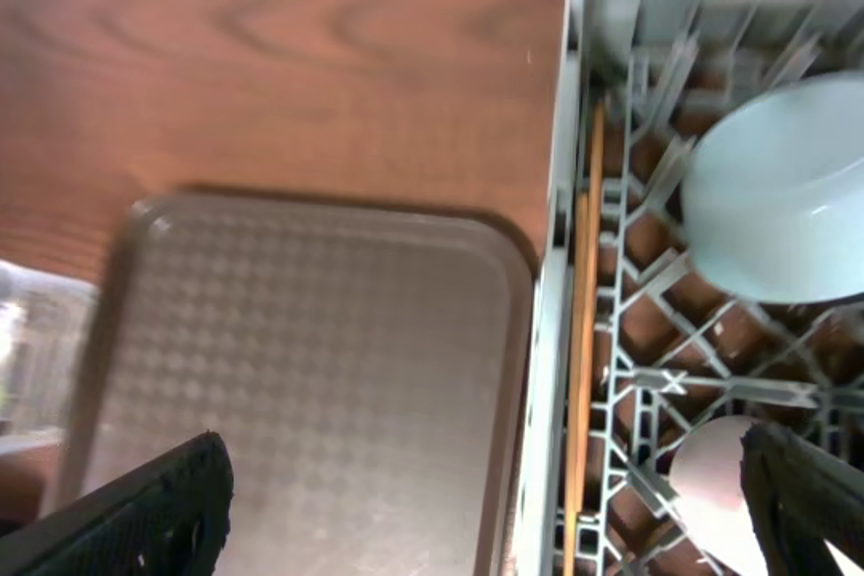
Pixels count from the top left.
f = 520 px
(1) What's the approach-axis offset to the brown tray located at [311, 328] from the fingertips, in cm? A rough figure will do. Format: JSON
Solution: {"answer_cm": 23}
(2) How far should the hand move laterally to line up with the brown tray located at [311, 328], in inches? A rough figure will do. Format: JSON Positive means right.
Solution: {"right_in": -4}
